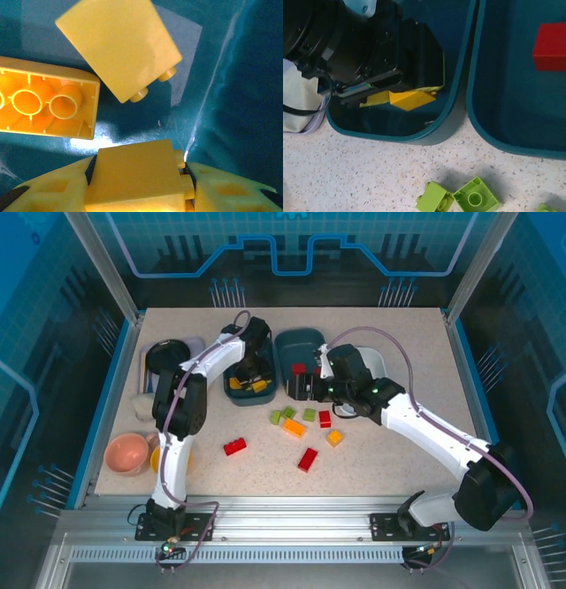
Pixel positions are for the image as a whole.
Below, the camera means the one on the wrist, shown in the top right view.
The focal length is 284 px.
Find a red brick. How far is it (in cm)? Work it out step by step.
Position in the image: (563, 45)
Edges: (564, 22), (564, 70)
Size in the image = 70 - 22 = 48 px
True size: about 4.2 cm
Distance from the camera = focal length * true size / size in the image = 284 * 4.2 / 48 = 24.8 cm
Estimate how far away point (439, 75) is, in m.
0.252
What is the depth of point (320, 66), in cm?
21.0
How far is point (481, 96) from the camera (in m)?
0.260
